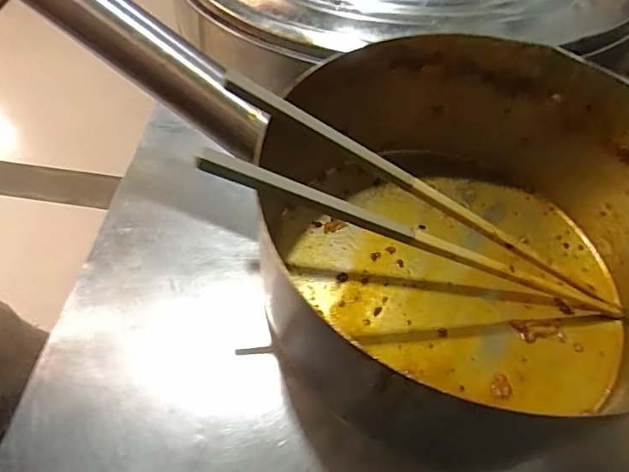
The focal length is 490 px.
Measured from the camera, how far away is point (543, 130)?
0.30 metres

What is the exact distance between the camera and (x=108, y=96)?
7.555 ft

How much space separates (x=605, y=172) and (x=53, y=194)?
1.42m

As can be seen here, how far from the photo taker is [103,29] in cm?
25.7

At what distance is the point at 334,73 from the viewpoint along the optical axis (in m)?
0.26

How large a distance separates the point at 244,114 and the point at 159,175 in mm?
92

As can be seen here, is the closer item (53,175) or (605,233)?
(605,233)

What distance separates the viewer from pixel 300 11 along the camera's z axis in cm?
42.2

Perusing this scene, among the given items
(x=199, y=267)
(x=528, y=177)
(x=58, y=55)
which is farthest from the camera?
(x=58, y=55)

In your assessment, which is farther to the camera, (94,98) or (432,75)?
(94,98)

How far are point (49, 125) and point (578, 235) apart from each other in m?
2.56

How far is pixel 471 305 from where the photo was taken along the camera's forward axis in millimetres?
277

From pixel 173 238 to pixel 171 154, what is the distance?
7.1cm

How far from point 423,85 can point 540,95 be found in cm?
6.3

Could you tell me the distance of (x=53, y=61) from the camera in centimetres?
217.0

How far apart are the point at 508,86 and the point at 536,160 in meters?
0.05

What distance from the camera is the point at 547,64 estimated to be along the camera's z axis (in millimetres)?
272

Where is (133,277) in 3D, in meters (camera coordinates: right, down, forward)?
(-0.104, 0.024, 0.272)

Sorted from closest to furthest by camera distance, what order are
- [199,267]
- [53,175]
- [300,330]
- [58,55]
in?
[300,330], [199,267], [53,175], [58,55]

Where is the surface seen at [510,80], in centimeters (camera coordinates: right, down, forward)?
(11.1, -8.9, 28.8)

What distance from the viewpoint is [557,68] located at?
271 millimetres

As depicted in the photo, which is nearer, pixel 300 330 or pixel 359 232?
pixel 300 330

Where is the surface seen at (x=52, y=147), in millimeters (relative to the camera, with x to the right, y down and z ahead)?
(-1333, -450, 2375)
